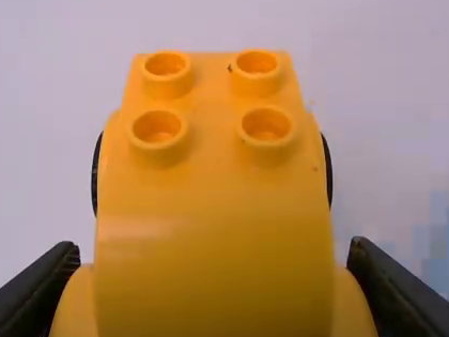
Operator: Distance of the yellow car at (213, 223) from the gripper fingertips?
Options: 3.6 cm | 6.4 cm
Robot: 3.6 cm
